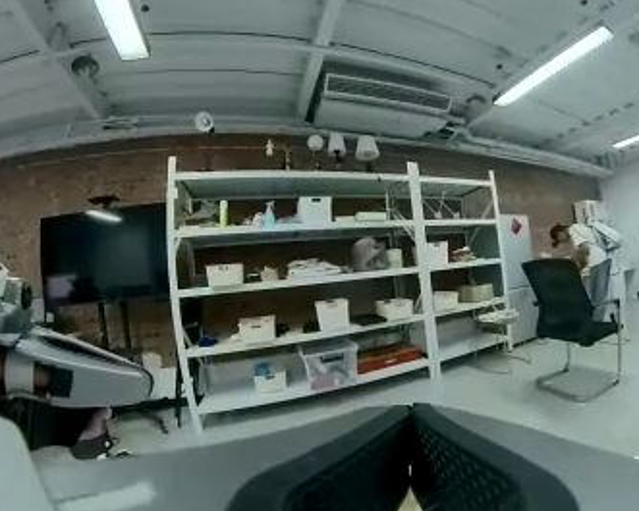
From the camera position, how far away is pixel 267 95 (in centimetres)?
269.0

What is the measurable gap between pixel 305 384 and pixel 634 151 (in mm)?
5774

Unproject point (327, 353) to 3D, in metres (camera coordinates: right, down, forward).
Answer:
(0.033, 0.687, 2.026)

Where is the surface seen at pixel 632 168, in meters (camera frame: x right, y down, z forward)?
(4.904, -1.542, 2.857)

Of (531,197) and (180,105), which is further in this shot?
(531,197)

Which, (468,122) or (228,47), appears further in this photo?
(468,122)

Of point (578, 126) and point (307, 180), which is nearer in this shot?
point (307, 180)

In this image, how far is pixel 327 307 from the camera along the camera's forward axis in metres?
2.166

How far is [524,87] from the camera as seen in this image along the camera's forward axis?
5.782 ft

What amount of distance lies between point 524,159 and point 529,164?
0.357 metres

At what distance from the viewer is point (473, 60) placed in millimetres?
2027

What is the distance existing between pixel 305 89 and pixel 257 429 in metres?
2.619

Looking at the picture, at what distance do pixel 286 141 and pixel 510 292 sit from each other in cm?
266.2

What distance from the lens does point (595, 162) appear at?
11.078ft

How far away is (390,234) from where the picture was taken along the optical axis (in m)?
2.843

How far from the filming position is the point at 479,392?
1.722 meters

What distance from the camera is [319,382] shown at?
2042mm

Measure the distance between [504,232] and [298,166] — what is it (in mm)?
2146

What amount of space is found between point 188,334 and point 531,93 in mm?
3900

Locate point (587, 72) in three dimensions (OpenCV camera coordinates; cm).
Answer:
(239.0, -185.8, 173.2)

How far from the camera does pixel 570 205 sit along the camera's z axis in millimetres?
3356
